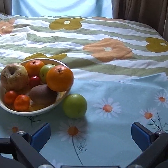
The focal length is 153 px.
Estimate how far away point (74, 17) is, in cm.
122.3
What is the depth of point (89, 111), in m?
0.345
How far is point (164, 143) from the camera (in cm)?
7.5
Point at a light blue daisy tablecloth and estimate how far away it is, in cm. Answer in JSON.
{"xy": [128, 110], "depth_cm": 34.9}
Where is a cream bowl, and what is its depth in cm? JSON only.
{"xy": [1, 101], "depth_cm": 31.7}
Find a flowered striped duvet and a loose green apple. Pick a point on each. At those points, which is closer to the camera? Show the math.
Flowered striped duvet: at (67, 38), depth: about 97.1 cm
Loose green apple: at (75, 106), depth: about 30.3 cm
Depths: 30.3 < 97.1
Closer to the camera: loose green apple
